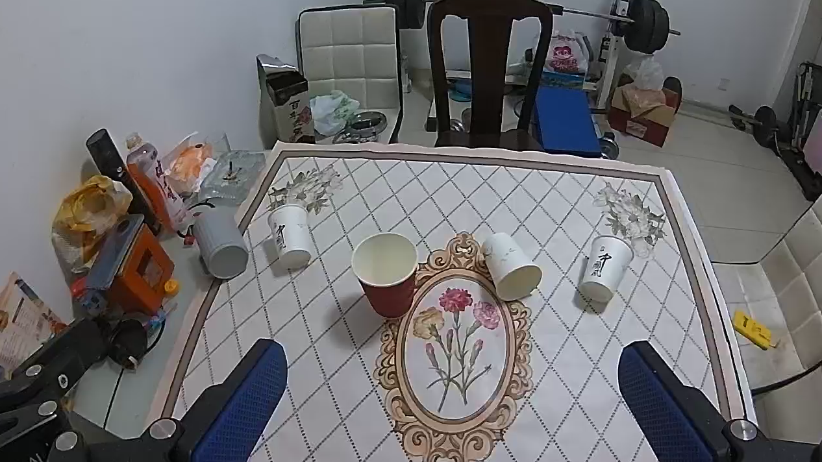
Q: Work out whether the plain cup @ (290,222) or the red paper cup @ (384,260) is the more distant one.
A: The plain cup.
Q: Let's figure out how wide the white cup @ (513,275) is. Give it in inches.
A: 2.4 inches.
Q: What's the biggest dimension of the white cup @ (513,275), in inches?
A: 4.0 inches.
